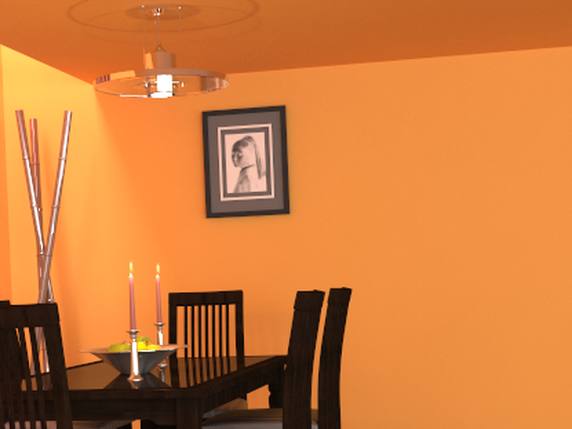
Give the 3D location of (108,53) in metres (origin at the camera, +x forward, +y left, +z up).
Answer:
(4.64, 0.67, 0.61)

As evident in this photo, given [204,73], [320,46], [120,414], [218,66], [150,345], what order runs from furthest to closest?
1. [218,66]
2. [320,46]
3. [204,73]
4. [150,345]
5. [120,414]

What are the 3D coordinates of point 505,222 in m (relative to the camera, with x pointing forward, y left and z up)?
(5.00, -0.88, -0.04)

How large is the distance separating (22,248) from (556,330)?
2313mm

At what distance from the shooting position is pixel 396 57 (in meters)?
5.04

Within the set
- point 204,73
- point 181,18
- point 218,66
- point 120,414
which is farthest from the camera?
point 218,66

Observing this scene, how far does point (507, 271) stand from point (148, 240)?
1.52 metres

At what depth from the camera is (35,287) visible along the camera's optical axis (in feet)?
17.6

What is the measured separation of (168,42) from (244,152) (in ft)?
2.73

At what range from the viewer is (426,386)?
198 inches

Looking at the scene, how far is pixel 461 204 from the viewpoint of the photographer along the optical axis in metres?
5.04

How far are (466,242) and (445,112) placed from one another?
536 millimetres

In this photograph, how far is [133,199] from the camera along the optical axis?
529cm

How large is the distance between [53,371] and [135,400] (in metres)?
0.36

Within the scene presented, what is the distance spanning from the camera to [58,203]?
16.5 feet

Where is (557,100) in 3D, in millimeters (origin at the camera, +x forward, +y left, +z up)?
(4993, -1082, 453)

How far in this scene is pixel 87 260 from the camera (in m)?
5.32

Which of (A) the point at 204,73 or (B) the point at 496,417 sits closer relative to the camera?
(A) the point at 204,73

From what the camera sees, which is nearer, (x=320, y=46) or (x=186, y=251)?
(x=320, y=46)

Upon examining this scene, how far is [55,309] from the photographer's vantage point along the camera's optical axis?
8.76 feet

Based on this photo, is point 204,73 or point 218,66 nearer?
point 204,73

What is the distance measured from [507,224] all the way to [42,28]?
2.03 meters

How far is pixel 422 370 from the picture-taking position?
198 inches
